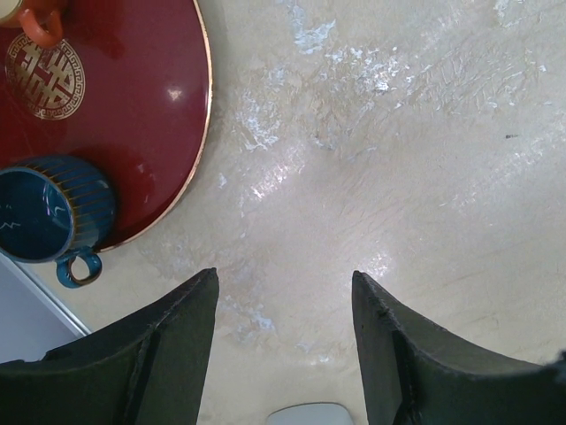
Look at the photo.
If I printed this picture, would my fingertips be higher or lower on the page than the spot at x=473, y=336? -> In the picture, the fingertips appear higher than the spot at x=473, y=336.
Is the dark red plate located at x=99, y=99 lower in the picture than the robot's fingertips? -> No.
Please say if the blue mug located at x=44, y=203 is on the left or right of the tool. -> left
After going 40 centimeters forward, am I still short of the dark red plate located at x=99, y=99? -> no
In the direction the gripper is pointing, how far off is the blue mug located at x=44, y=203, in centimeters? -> About 14.6 centimeters along the axis.
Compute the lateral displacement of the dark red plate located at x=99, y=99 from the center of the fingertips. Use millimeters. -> My estimate is 161 millimeters to the left.
